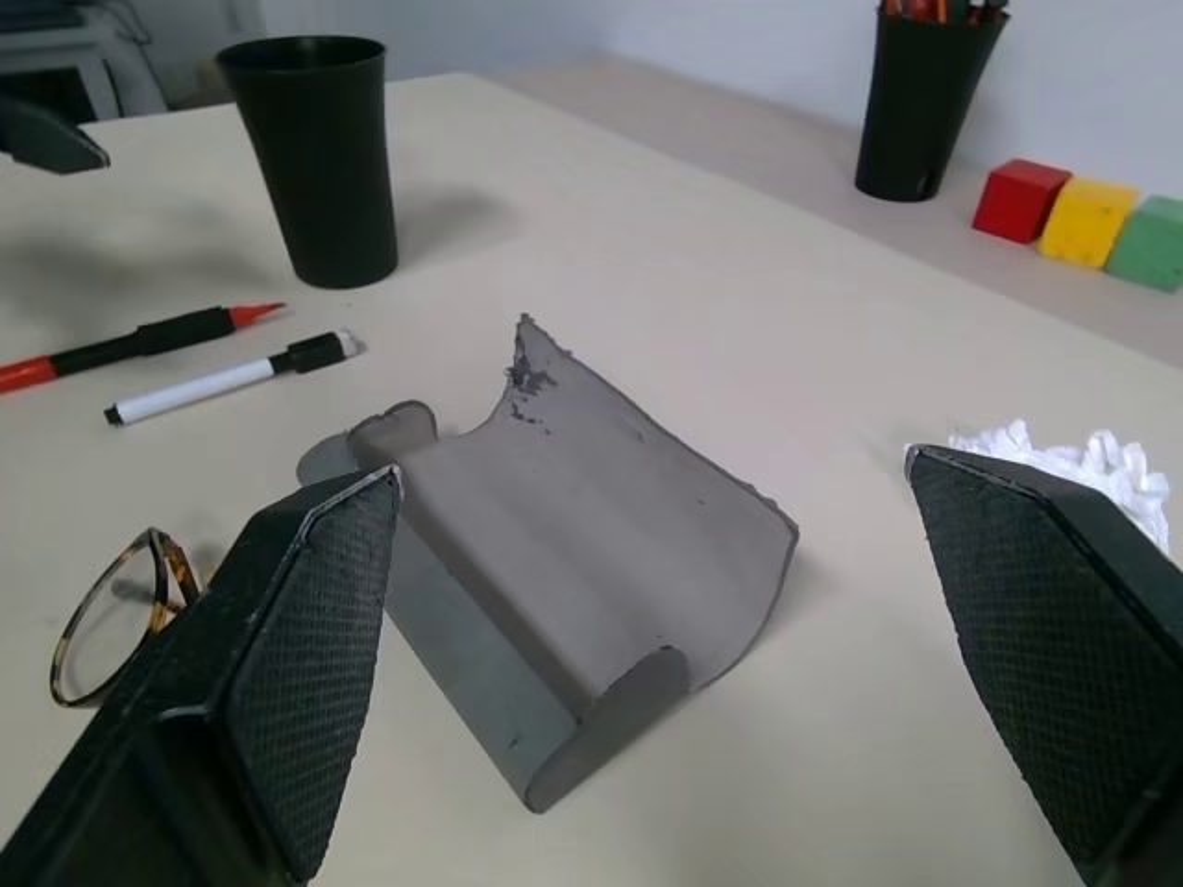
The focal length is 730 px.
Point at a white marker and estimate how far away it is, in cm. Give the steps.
Location: (318, 352)
Opposite edges: (109, 421), (355, 340)
Apparent span = √((355 − 109)² + (421 − 340)²) = 259 px
Physical span ≈ 11.1 cm
Distance from the camera = focal length × physical span ÷ apparent span = 730 × 11.1 ÷ 259 = 31.3 cm
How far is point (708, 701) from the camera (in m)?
0.216
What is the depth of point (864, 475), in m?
0.295
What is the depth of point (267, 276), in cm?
42.6
